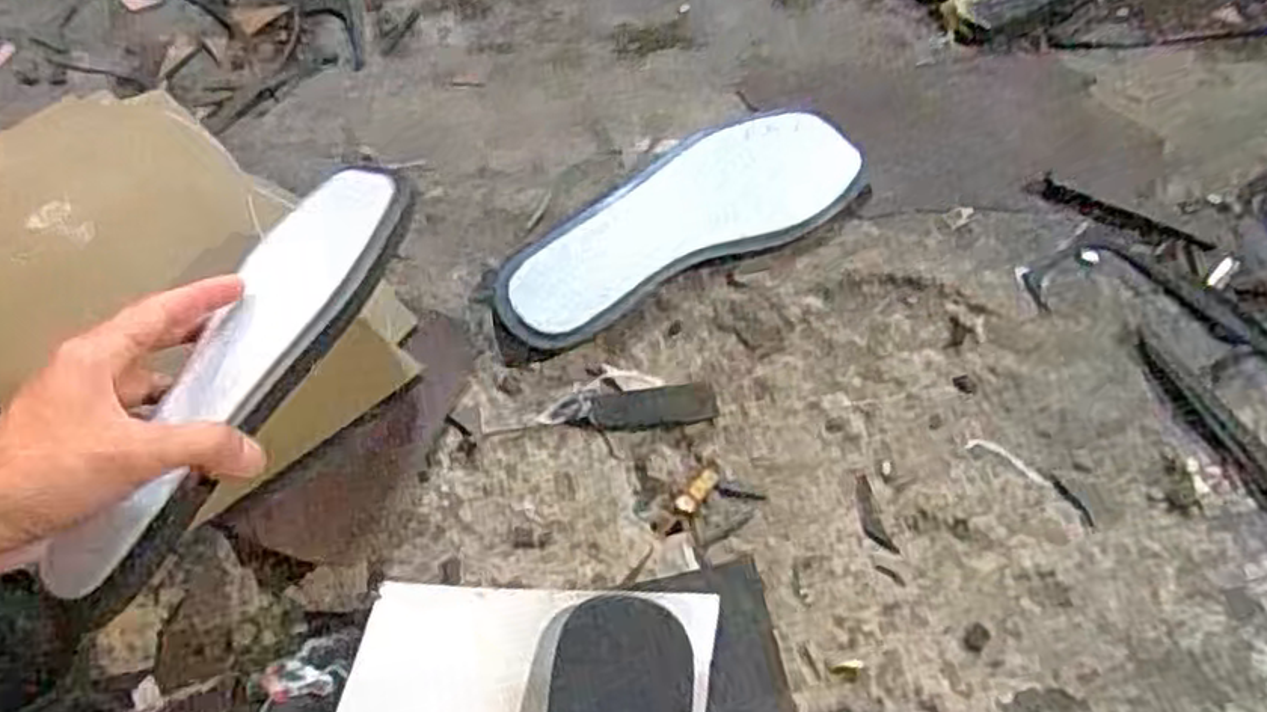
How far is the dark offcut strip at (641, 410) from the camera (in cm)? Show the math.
Edges: (545, 418), (717, 404)
Real span ≈ 10.0 cm
Span in the image = √((717 − 545)² + (418 − 404)²) = 173 px
Focal length ≈ 1000 px
Depth = focal length × real span ÷ span in the image = 1000 × 10.0 ÷ 173 = 57.8 cm
